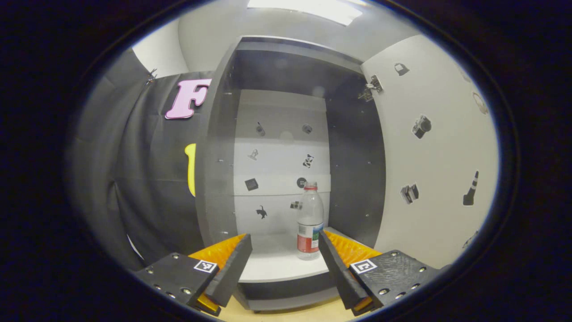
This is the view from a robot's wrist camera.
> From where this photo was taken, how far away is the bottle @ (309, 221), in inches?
approximately 11.4 in
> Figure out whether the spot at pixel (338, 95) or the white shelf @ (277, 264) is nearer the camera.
the white shelf @ (277, 264)
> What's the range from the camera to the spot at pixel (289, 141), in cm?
approximately 52.8 cm
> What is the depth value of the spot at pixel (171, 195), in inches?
approximately 19.6 in
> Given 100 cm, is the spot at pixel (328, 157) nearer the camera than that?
yes
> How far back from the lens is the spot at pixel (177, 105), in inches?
approximately 23.4 in
